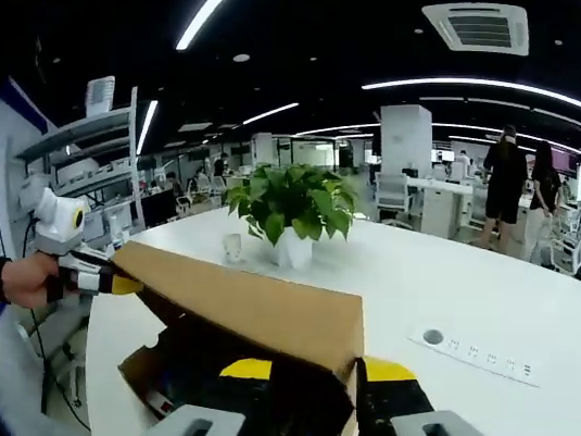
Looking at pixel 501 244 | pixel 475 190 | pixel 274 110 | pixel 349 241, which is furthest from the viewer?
pixel 274 110

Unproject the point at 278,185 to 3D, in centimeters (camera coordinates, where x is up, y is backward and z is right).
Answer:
(7.7, -53.6, -2.8)

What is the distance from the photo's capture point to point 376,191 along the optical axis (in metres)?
3.12

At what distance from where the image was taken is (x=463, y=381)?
207mm

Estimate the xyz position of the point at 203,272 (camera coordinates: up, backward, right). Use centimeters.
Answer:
(-4.0, -16.7, -6.9)

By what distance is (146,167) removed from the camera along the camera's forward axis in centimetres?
523.5

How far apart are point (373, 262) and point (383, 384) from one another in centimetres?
61.9

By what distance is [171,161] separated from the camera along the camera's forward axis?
18.065ft

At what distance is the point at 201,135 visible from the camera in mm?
5732

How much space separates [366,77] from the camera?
3432mm

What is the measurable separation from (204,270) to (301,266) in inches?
20.15

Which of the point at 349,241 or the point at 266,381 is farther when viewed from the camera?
the point at 349,241

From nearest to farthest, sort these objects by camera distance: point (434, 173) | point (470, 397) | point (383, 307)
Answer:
point (470, 397) < point (383, 307) < point (434, 173)

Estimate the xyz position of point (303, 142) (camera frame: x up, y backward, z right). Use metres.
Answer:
(1.944, -5.716, 0.300)

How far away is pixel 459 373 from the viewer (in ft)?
0.73

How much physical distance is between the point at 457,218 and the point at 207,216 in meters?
3.04

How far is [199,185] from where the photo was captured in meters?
5.42

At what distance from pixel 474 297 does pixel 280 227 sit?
50.8 centimetres

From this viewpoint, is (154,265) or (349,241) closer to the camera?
(154,265)

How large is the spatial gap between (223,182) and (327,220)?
5.11 m

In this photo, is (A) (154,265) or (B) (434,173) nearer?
(A) (154,265)

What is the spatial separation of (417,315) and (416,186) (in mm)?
2845

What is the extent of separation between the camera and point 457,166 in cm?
404.8
